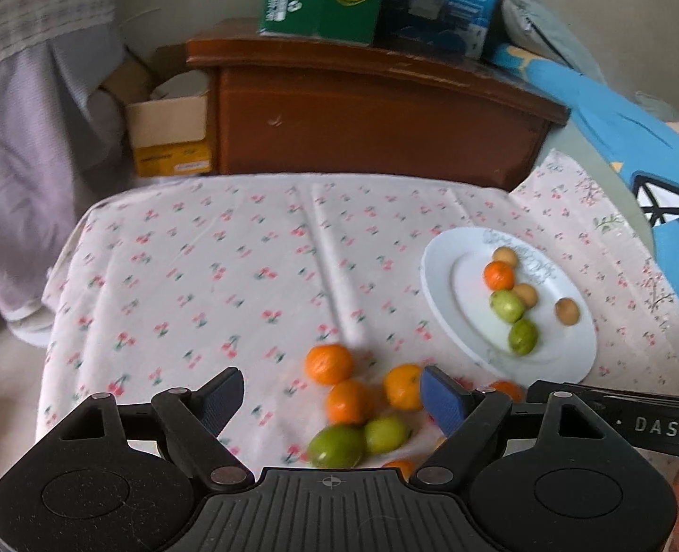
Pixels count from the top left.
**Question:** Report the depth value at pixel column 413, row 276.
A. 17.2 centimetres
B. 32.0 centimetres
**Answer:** B

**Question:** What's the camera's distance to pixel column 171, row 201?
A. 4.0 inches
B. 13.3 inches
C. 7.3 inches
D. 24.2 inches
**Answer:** B

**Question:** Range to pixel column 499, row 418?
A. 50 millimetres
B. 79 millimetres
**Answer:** B

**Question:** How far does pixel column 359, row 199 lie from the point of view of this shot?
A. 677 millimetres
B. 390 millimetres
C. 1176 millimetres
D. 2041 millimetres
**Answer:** B

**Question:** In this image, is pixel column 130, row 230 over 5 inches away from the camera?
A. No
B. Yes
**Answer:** B

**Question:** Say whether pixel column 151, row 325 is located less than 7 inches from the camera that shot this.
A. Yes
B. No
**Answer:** B

